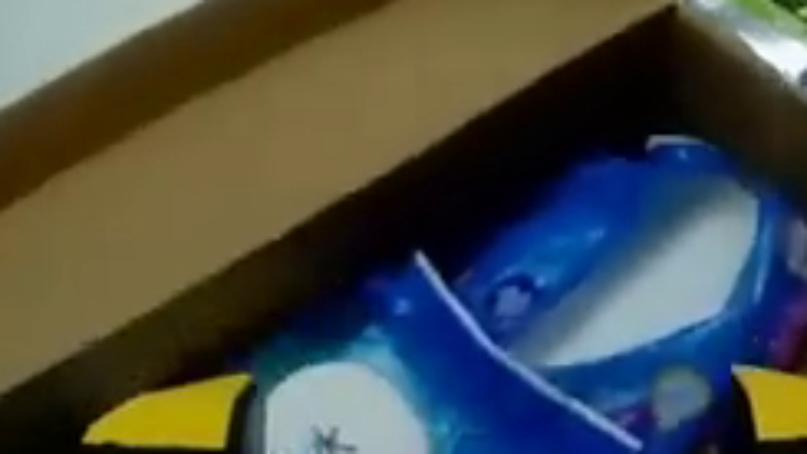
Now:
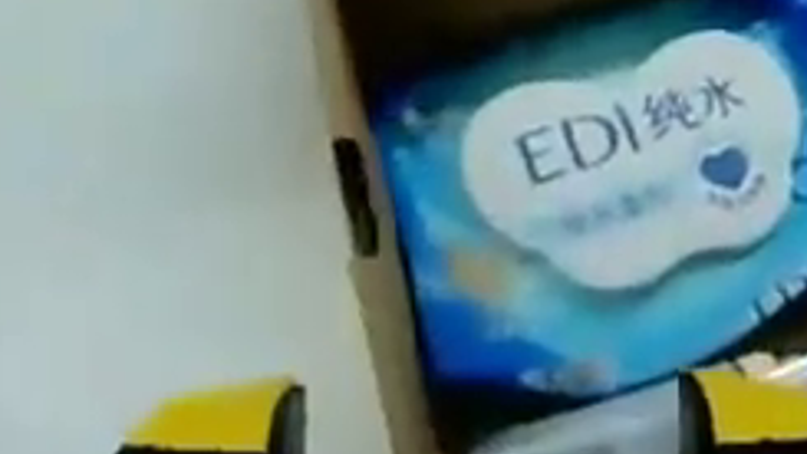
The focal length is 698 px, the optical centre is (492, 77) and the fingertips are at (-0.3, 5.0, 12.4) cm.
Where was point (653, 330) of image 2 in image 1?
out of view
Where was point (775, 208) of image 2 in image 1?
out of view
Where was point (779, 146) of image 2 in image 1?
out of view
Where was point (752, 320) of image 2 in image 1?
out of view
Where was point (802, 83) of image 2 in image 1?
[424, 399]
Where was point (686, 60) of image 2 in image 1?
[292, 411]
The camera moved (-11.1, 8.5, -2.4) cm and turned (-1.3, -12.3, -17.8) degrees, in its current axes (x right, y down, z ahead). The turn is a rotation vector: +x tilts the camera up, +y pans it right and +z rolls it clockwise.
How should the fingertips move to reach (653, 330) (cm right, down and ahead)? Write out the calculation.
In image 1: out of view, so can't triangulate
Estimated depth ≈ 18.2 cm
Right of the camera ≈ 4.5 cm
Down from the camera ≈ 7.1 cm
Offset = (right, down, depth) − fingertips = (4.5, 7.1, 18.2) − (-0.3, 5.0, 12.4) = (4.8, 2.1, 5.8) cm
If I closed now, would that point be between the fingertips? no
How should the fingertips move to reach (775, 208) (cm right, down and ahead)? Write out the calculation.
In image 1: out of view, so can't triangulate
Estimated depth ≈ 19.6 cm
Right of the camera ≈ 8.6 cm
Down from the camera ≈ 4.0 cm
Offset = (right, down, depth) − fingertips = (8.6, 4.0, 19.6) − (-0.3, 5.0, 12.4) = (8.9, -1.0, 7.2) cm
If I closed now, would that point be between the fingertips? no
